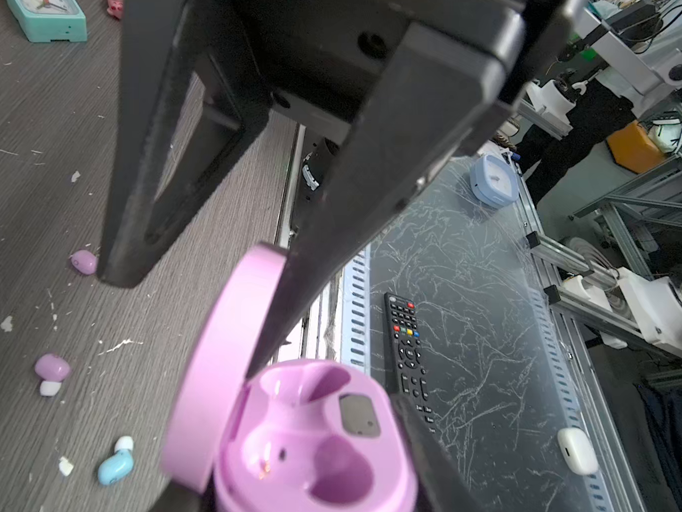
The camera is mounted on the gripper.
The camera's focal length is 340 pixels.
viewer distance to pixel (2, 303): 23 cm
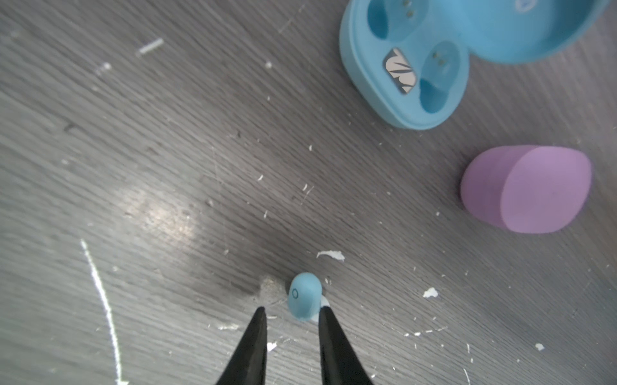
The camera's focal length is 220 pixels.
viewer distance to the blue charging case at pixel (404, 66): 8 cm
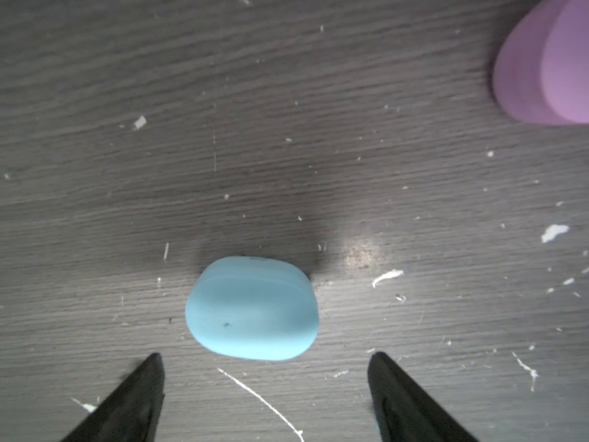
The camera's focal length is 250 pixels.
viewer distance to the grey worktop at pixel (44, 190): 11 cm
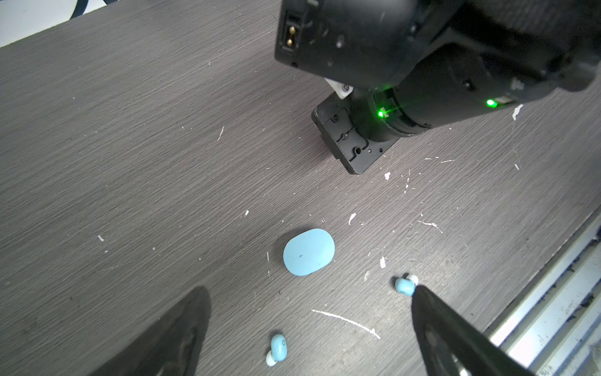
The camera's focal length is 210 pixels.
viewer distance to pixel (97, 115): 31 cm
